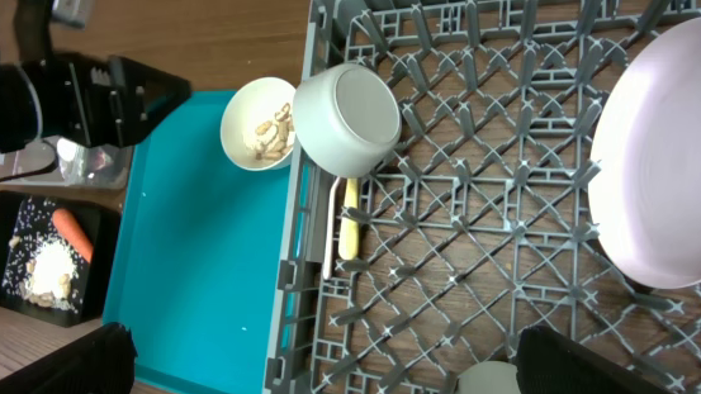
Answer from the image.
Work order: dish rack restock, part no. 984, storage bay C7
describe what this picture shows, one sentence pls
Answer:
A top-down view of a grey dish rack holding a plate, a cup or bowl and utensils, next to a turquoise tray, a small bowl of peanut-like pieces and a black container with food scraps, with black gripper parts at the edges.
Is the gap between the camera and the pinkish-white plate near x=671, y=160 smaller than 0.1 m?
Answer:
No
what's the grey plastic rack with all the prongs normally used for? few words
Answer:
holding dishes for washing or drying
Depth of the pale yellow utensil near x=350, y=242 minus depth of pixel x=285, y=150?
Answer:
Approximately -0.077 m
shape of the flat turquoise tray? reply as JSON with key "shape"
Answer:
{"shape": "rectangular"}
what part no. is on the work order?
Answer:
The part number is 984.
